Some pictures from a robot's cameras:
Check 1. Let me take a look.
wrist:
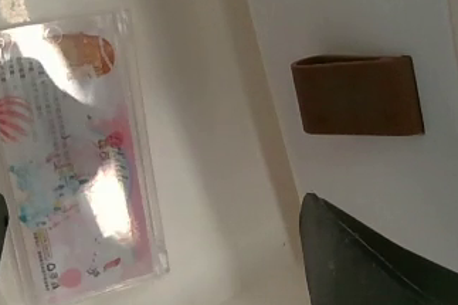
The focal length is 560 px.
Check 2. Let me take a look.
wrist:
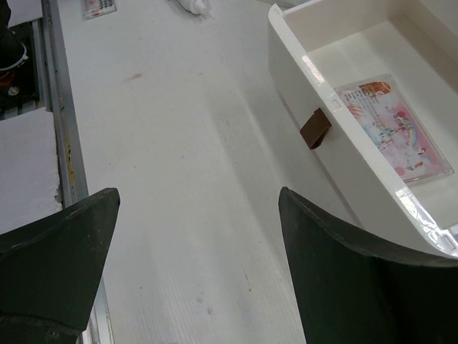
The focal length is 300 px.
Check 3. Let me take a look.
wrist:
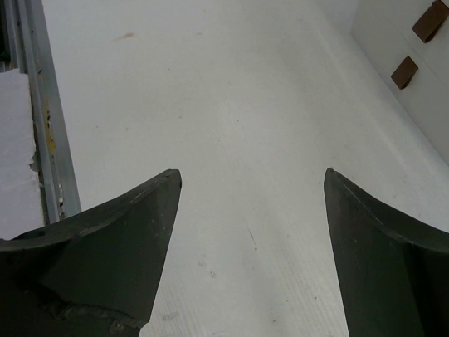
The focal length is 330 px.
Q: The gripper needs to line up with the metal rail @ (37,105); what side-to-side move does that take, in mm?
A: Should be 293 mm left.
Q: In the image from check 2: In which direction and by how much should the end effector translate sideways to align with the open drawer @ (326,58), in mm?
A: Maybe 139 mm right.
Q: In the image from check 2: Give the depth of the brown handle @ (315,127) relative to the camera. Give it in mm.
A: 265 mm.
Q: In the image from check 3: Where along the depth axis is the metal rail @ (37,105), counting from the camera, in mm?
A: Close to 419 mm.
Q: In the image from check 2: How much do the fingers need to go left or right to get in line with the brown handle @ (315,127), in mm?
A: Something like 97 mm right.
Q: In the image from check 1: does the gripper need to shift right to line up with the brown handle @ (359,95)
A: yes
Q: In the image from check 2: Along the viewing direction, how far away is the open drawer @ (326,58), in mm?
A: It's about 348 mm away.
